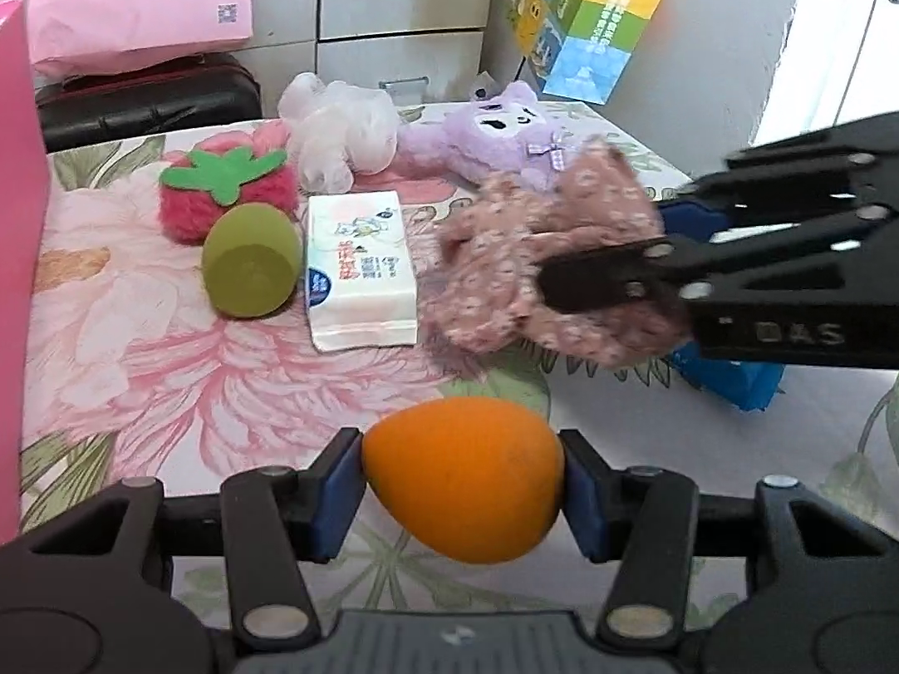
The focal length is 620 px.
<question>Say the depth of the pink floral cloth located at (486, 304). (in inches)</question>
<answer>8.4 inches</answer>
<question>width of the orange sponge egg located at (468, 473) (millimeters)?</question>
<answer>42 millimeters</answer>
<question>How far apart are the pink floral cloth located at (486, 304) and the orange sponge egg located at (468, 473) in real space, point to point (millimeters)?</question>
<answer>98 millimeters</answer>
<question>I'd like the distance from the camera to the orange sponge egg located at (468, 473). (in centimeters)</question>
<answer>12.0 centimeters</answer>
